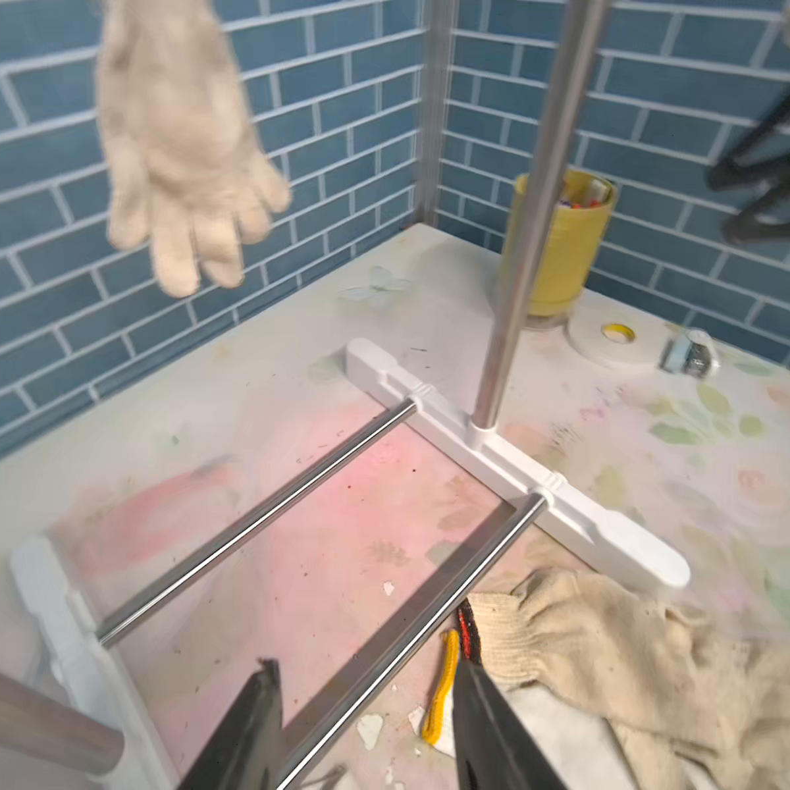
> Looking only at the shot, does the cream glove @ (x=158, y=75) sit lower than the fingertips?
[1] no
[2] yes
1
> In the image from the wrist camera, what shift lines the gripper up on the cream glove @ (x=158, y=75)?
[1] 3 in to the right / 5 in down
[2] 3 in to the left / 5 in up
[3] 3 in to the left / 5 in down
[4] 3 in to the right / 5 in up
2
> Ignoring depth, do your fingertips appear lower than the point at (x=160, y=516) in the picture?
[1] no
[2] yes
2
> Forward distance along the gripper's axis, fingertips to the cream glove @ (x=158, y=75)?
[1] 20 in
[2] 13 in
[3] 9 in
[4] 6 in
4
